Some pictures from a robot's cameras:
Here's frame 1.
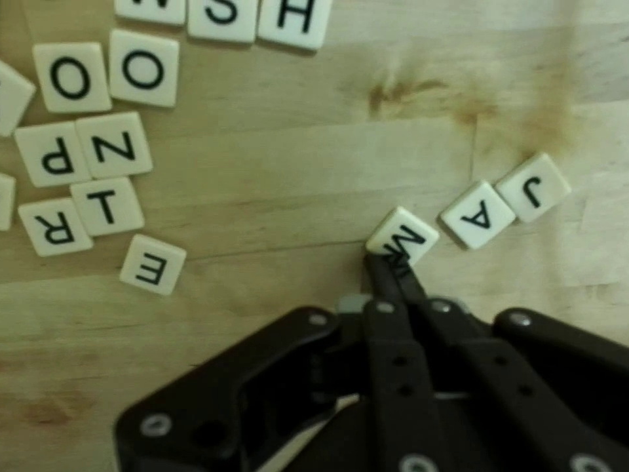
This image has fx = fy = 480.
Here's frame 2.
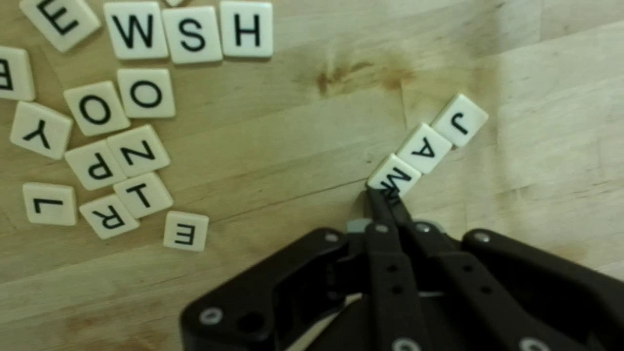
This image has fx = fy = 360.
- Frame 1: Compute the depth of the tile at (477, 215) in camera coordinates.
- The tile at (477, 215) sits about 167mm away.
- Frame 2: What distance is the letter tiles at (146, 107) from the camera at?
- I'd estimate 140mm.
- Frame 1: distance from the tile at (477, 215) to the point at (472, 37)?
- Around 57mm, point to point.
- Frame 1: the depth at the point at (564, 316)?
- Looks like 194mm.
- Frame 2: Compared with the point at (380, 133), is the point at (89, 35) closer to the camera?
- yes
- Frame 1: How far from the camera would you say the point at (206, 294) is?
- It's about 175mm away.
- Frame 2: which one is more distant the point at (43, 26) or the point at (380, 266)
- The point at (43, 26), it's more distant.
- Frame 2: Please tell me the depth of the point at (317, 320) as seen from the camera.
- Somewhere near 115mm.
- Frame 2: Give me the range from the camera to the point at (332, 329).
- Depth: 84mm.
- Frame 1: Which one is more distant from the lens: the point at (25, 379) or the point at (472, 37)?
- My answer is the point at (25, 379).
